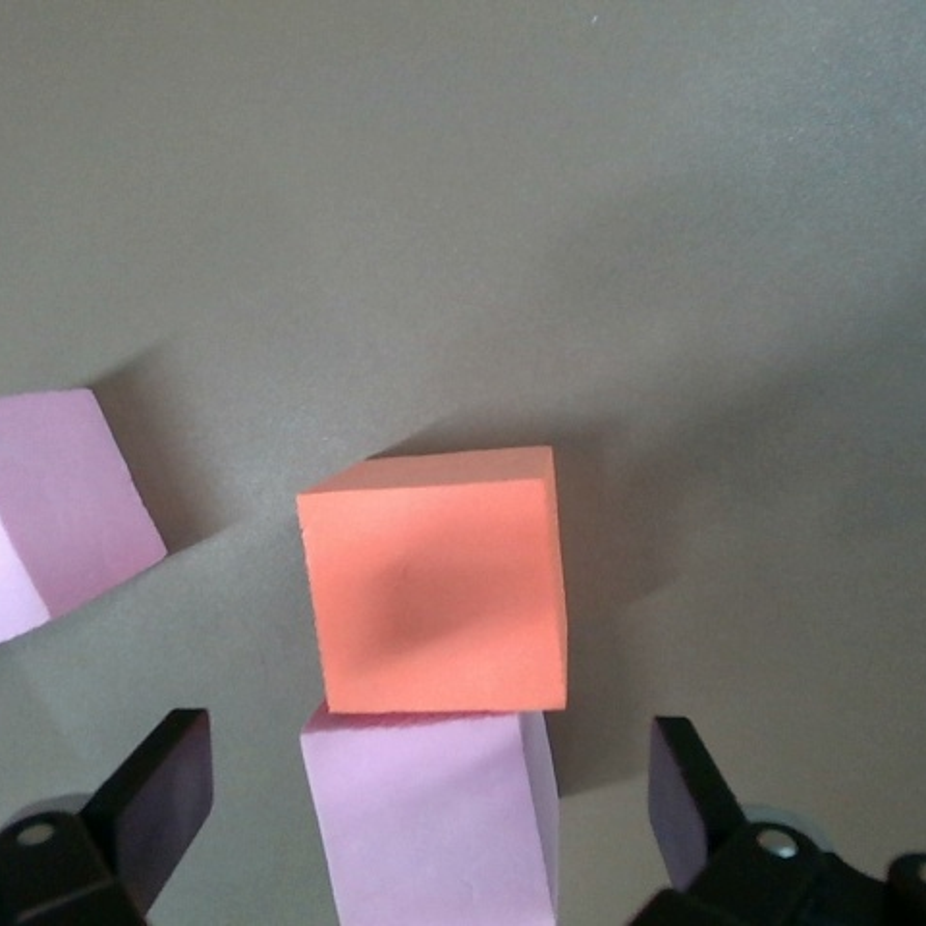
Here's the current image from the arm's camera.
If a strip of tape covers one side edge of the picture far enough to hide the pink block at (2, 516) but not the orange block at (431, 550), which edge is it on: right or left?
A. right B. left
B.
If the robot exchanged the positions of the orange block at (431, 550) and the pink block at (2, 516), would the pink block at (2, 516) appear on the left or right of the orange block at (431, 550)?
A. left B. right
B.
